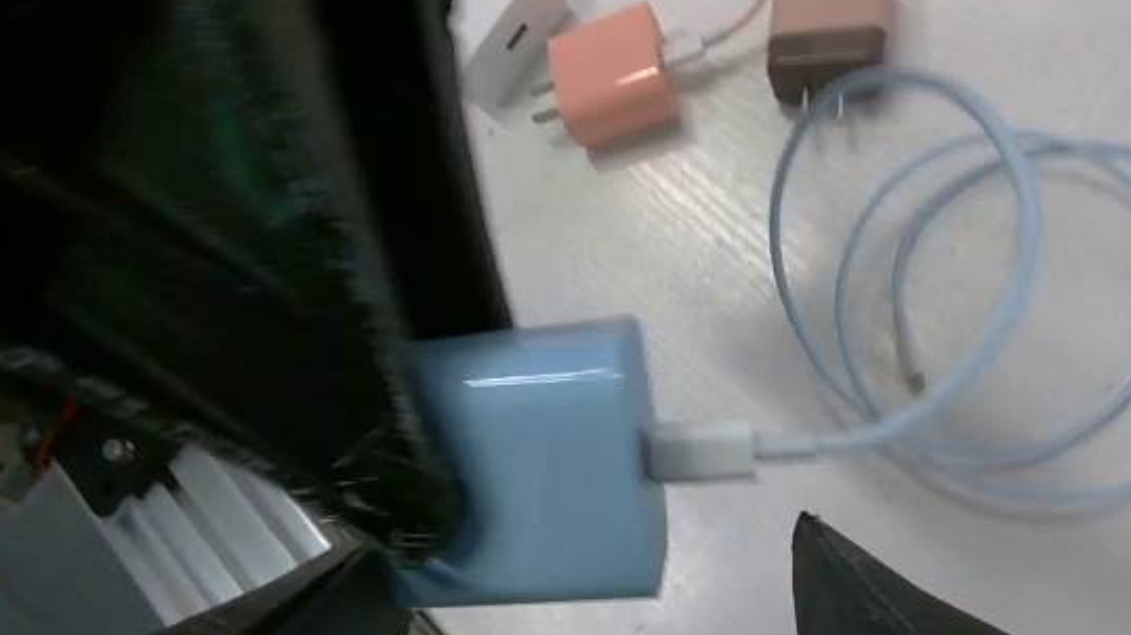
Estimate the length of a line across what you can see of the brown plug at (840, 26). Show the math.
True size ≈ 4.2 cm
Edges: (770, 34), (893, 21)
Apparent size = √((893 − 770)² + (34 − 21)²) = 124 px
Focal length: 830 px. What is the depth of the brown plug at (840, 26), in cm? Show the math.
Depth = focal length × true size ÷ apparent size = 830 × 4.2 ÷ 124 = 28.1 cm
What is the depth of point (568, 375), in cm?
11.2
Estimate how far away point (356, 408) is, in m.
0.11
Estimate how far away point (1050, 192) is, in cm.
28.2
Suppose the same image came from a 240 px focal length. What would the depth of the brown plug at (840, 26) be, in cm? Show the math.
Depth = focal length × true size ÷ apparent size = 240 × 4.2 ÷ 124 = 8.1 cm
